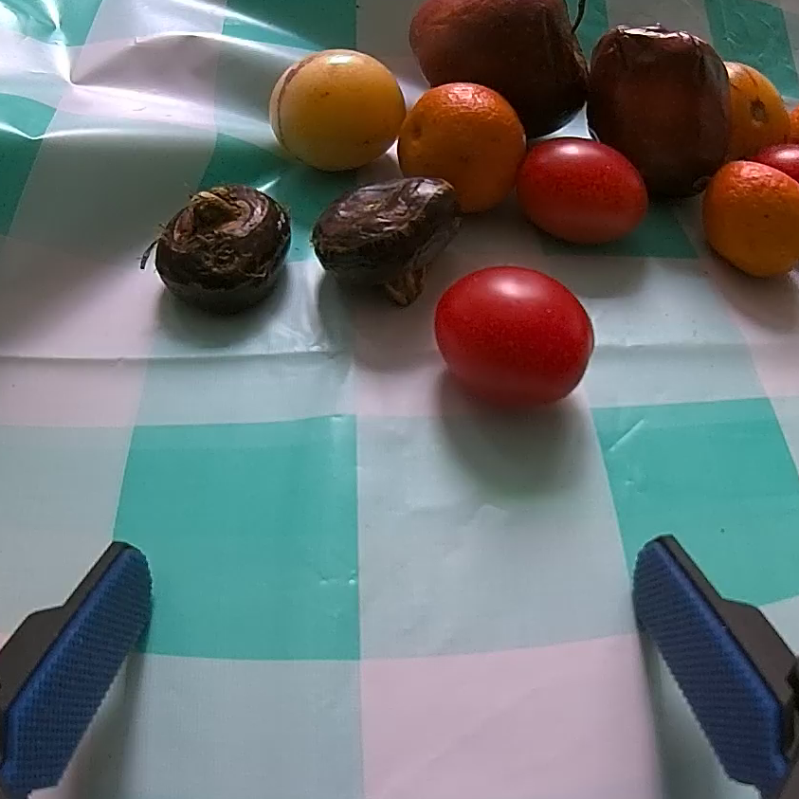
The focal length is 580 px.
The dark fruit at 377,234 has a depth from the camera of 13.7 centimeters.
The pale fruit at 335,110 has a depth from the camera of 17.0 centimeters.
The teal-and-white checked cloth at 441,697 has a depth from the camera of 9.9 centimeters.
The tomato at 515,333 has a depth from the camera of 12.0 centimeters.
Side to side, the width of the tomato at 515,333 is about 3.5 centimeters.
